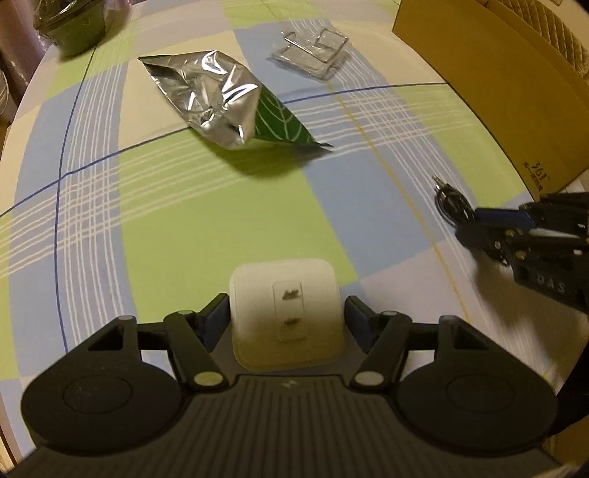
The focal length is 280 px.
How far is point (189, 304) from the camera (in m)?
0.17
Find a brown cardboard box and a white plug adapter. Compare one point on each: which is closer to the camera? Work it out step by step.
Brown cardboard box: pixel (496, 85), depth: about 21.1 cm
White plug adapter: pixel (285, 309), depth: about 13.3 cm
Depths: 13.3 < 21.1
Closer: white plug adapter
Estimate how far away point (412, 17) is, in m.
0.27
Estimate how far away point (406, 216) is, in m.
0.20
